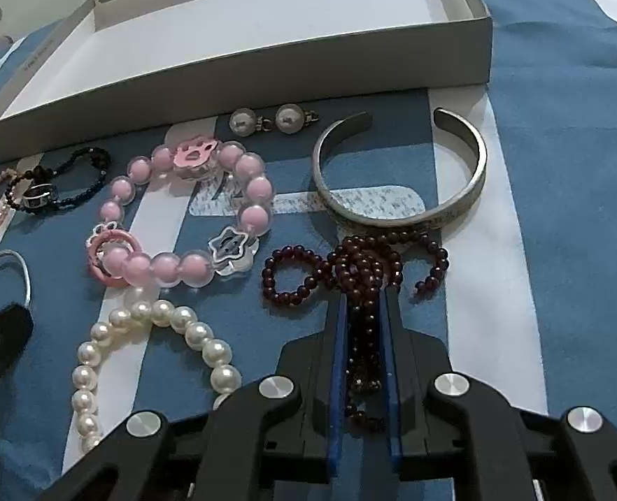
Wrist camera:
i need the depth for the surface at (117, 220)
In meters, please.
Estimated at 0.180 m.
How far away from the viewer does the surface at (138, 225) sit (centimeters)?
It's roughly 18.2 cm from the lens.
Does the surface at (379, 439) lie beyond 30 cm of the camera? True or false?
False
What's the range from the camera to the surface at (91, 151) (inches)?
I'd estimate 8.4 in.
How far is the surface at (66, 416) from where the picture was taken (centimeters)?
About 13.7 cm from the camera.
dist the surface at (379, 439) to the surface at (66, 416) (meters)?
approx 0.115 m
